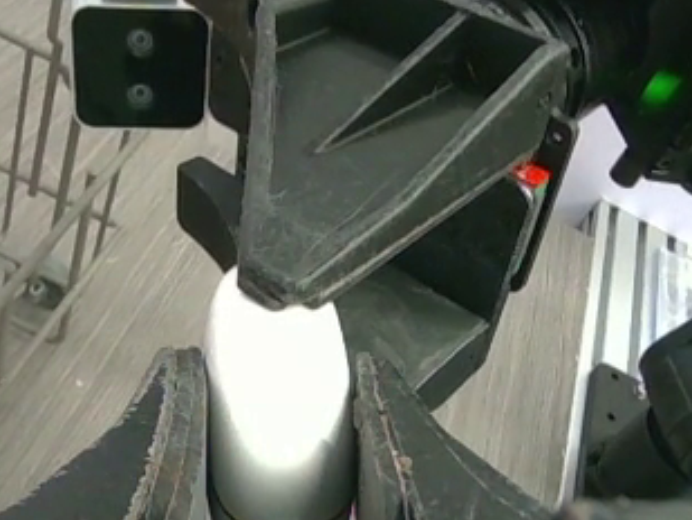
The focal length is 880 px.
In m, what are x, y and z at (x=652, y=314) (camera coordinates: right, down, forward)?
(0.249, 0.045, 0.726)

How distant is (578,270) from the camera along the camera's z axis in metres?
0.73

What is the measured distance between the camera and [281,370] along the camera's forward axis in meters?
0.13

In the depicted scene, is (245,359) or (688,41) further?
(688,41)

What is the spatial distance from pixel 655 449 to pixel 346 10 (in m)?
0.41

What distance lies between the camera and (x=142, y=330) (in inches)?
20.42

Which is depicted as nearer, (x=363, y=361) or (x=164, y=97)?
(x=363, y=361)

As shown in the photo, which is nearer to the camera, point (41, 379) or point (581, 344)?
point (41, 379)

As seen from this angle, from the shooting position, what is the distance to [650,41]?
275 millimetres

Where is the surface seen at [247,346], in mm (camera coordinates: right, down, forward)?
(-15, 13, 129)

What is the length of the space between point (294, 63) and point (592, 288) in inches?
22.69

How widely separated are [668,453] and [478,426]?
0.12 meters

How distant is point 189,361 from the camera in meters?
0.13

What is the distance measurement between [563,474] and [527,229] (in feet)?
1.34

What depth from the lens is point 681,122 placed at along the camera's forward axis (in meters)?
0.28

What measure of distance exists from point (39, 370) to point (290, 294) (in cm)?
38.0

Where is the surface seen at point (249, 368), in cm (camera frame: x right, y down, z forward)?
(-1.4, 1.6, 12.7)

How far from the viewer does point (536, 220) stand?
214 mm

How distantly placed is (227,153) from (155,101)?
39.0 centimetres

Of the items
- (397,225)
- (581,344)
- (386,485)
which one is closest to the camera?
(386,485)

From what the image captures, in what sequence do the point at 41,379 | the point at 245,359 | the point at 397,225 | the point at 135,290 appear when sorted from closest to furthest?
the point at 245,359
the point at 397,225
the point at 41,379
the point at 135,290

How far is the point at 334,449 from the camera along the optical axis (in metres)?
0.12

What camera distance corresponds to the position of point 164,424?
10.5 cm
